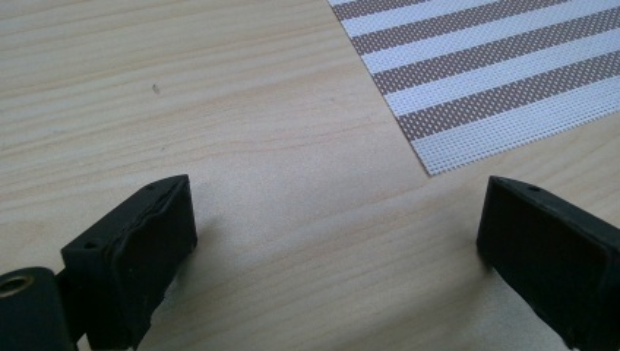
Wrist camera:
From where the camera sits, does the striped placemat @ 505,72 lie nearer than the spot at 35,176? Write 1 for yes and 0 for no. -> 0
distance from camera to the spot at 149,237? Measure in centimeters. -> 6.7
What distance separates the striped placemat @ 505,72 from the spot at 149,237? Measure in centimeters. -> 14.2
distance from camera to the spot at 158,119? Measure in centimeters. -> 12.0
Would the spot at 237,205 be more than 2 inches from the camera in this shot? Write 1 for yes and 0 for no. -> 1
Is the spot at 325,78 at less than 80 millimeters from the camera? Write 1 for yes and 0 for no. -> 0
